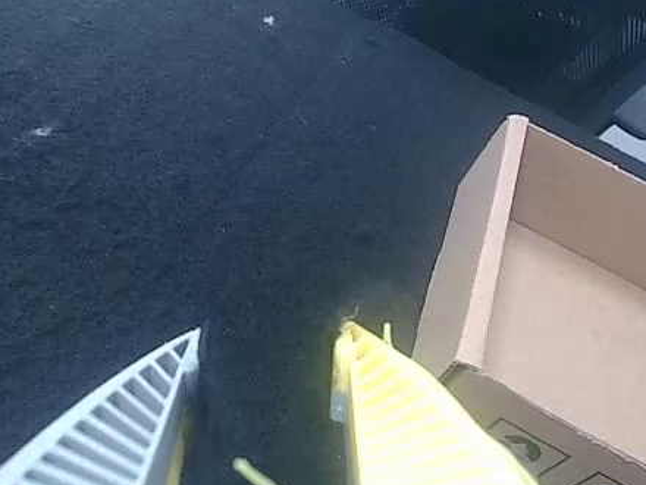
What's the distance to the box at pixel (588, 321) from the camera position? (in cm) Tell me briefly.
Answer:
About 29.1 cm from the camera.
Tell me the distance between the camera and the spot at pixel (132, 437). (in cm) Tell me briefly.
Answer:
Estimated at 9.5 cm.
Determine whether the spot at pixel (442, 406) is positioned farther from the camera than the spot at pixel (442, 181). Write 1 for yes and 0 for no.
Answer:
0
